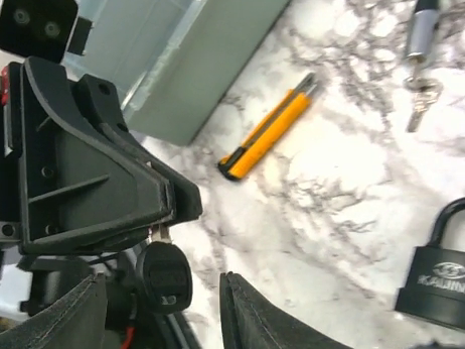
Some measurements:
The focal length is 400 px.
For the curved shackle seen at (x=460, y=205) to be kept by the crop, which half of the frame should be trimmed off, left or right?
left
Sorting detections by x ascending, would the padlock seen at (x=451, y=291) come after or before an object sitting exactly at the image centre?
after
